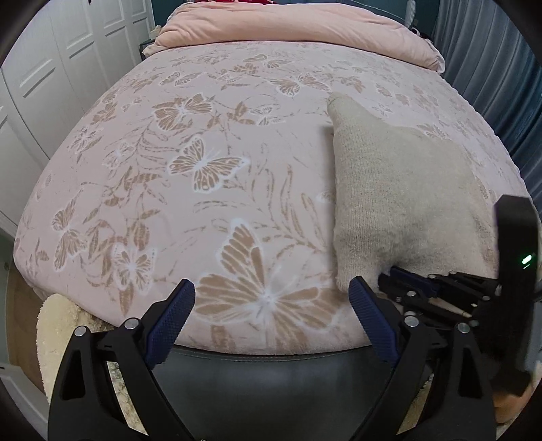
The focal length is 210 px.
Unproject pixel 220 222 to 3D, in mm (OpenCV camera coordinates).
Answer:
(-55, 2, 226)

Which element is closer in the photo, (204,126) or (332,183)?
(332,183)

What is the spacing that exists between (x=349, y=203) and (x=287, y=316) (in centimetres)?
12.5

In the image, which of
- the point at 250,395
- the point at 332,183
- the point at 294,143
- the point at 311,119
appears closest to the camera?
the point at 250,395

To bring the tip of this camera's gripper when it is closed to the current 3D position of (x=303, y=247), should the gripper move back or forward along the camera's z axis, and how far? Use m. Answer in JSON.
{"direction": "forward", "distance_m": 0.085}

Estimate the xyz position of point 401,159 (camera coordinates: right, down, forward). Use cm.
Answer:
(15.2, -7.0, 20.0)

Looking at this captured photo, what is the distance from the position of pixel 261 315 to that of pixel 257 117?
30.7 centimetres

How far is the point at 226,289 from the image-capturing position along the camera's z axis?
195 mm

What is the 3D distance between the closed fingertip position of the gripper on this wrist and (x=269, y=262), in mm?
77

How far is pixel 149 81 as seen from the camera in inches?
17.31

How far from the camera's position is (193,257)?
206 mm

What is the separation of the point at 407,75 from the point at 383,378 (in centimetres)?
109.8

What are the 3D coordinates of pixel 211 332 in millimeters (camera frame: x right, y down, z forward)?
(-59, 112, 182)

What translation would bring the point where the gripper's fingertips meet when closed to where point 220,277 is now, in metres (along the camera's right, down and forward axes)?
(-0.049, 0.022, 0.069)

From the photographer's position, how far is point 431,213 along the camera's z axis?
17.6 centimetres

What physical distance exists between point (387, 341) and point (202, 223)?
0.684 feet

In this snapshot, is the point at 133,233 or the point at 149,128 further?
the point at 149,128

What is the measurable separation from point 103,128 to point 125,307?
40.7 centimetres

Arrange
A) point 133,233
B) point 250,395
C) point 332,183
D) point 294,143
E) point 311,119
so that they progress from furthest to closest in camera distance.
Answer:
point 311,119 → point 294,143 → point 332,183 → point 133,233 → point 250,395

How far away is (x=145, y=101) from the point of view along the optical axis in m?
0.374

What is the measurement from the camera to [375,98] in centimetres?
41.4

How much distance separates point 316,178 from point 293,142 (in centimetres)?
7.6

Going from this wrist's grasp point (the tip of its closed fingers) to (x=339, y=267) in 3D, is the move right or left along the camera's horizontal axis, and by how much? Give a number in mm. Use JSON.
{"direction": "right", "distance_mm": 66}

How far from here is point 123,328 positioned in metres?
0.062

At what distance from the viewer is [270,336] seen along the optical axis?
18.4cm

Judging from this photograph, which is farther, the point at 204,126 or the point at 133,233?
the point at 204,126

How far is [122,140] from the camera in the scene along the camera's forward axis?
0.301 m
